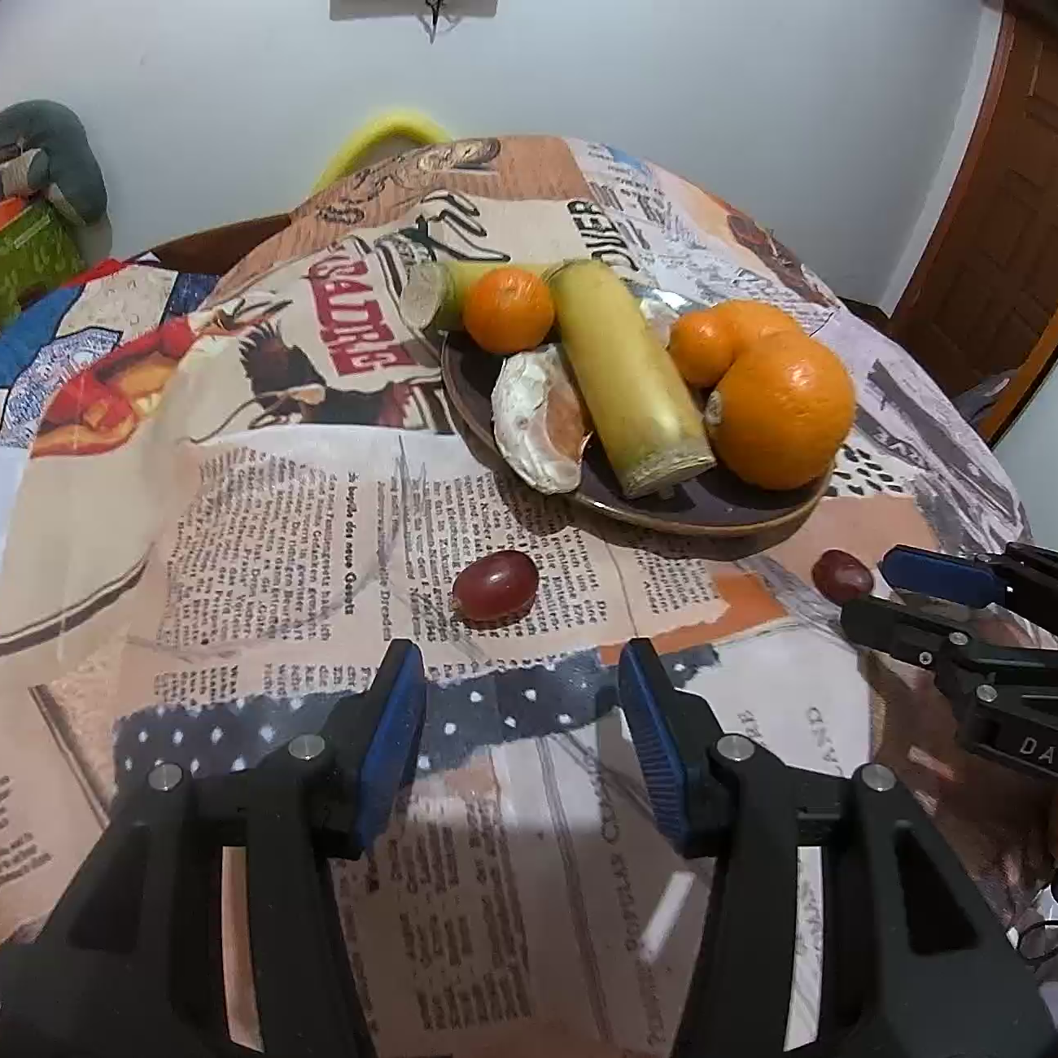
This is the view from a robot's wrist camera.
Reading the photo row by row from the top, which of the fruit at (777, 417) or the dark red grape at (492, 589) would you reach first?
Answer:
the fruit
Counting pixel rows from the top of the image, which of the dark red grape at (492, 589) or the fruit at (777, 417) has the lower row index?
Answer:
the fruit
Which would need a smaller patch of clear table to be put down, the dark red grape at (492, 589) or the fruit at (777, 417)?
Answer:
the dark red grape
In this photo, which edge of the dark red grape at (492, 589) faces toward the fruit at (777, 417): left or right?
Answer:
right
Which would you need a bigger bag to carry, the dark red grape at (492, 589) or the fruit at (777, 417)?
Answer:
the fruit
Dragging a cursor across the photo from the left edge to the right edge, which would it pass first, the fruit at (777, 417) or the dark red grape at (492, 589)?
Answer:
the dark red grape
